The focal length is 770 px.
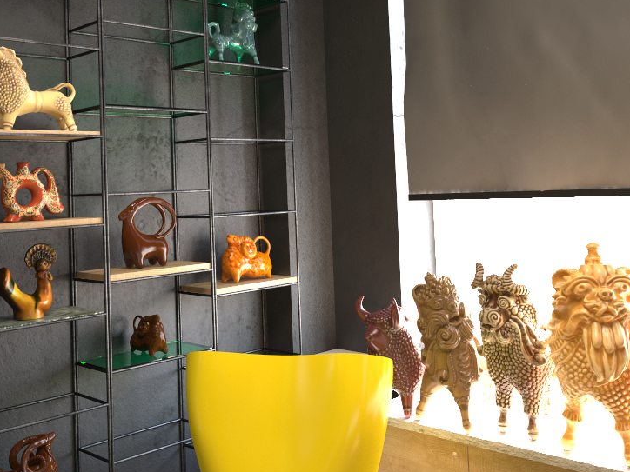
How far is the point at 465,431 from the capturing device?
106 inches

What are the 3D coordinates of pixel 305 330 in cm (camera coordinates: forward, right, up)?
(383, -4, -46)

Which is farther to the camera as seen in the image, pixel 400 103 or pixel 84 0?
pixel 400 103

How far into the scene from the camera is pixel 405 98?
3.53 metres

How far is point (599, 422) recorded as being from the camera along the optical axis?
273 centimetres

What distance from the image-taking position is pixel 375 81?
3659 mm

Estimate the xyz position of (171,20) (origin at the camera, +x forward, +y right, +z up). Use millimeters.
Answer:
(3436, -654, 981)

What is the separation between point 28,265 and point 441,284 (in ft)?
4.93

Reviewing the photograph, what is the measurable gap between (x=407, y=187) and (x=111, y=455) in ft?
5.67

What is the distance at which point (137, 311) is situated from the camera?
3.38 meters

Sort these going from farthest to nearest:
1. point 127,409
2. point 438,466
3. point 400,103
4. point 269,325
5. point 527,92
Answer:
1. point 269,325
2. point 400,103
3. point 127,409
4. point 527,92
5. point 438,466

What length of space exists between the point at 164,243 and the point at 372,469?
136 centimetres

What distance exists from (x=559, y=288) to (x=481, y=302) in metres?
0.30

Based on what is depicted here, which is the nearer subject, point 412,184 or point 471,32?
point 471,32

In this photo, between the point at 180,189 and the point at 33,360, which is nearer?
the point at 33,360

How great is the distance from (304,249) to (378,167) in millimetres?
547

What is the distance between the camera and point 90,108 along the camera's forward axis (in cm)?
300

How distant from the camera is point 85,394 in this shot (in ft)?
10.6

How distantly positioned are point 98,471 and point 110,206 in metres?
1.08

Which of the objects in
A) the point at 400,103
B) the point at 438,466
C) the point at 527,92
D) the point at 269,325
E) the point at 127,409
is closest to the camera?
the point at 438,466

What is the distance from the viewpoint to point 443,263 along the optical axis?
3.81 meters

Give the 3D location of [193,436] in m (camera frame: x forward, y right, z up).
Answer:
(2.39, -0.36, -0.60)

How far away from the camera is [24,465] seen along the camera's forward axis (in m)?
2.83
